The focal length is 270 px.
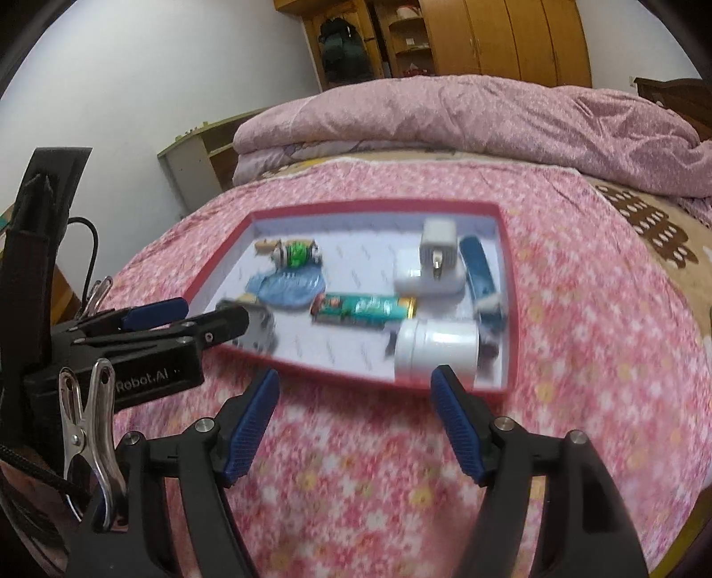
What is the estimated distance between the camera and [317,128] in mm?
651

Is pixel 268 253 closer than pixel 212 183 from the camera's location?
Yes

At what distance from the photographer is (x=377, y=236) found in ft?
0.861

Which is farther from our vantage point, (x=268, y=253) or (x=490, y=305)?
(x=268, y=253)

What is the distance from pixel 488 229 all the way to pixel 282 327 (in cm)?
20.3

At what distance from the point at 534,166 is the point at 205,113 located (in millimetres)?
1983

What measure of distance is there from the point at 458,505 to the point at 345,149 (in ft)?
2.546

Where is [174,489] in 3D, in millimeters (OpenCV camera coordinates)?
(-142, 149, 139)

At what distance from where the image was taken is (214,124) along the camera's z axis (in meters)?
1.117

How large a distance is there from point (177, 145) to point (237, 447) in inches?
65.90

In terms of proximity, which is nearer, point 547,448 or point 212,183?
point 547,448

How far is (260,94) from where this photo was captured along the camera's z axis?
1.799m

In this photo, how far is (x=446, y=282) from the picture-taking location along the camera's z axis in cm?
18.9

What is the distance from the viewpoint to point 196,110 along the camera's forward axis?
50.47 inches

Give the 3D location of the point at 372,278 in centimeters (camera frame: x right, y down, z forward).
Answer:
(1.4, -1.7, 22.7)

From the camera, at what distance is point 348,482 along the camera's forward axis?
0.435 feet

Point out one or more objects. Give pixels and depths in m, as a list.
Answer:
- green tube [365,309]: 0.195 m
- shallow red-rimmed box [365,209]: 0.265 m
- white jar [438,351]: 0.131 m

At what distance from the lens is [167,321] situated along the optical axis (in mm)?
176
